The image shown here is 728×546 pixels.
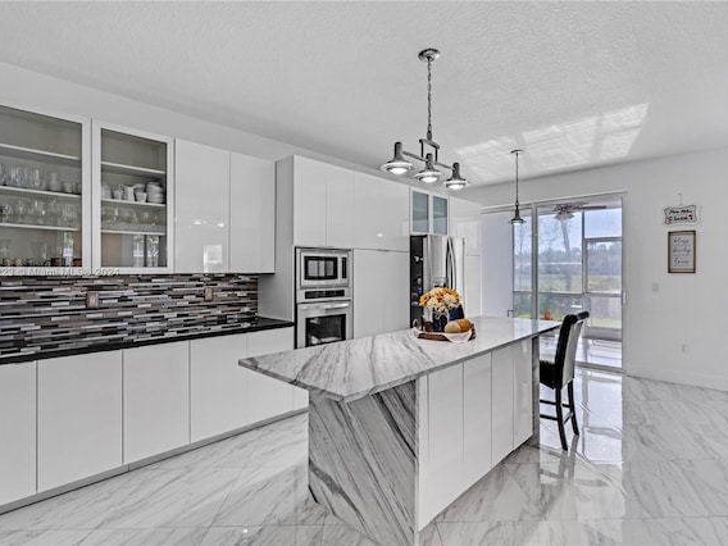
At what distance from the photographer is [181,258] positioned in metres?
3.18

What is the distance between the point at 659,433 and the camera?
3.26 meters

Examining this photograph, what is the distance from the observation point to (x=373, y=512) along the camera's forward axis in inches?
80.2

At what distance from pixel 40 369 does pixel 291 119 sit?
257 cm

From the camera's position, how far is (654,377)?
486 cm

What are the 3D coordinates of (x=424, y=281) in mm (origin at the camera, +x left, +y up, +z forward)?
(-676, -94, 4654)

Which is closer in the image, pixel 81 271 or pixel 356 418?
pixel 356 418

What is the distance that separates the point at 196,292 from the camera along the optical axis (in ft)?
11.8

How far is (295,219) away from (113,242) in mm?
1356

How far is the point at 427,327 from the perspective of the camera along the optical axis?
8.51 feet

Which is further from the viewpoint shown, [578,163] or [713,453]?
[578,163]

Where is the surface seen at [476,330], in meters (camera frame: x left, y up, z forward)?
(-0.77, -0.39, 2.89)

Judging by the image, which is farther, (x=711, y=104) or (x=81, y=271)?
(x=711, y=104)

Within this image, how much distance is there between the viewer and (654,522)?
2137mm

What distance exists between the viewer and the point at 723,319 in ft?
14.6

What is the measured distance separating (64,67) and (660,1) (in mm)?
3498

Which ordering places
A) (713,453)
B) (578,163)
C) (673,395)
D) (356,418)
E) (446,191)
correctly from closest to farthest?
(356,418)
(713,453)
(673,395)
(578,163)
(446,191)

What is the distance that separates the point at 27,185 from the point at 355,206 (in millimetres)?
2518

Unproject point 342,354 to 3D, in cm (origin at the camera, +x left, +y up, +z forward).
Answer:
(11, -42, 216)

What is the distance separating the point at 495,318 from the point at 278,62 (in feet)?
8.30

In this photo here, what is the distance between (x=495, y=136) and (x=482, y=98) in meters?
0.97

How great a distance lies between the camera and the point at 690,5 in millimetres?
2099

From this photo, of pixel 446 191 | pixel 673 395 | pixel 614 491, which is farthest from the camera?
pixel 446 191
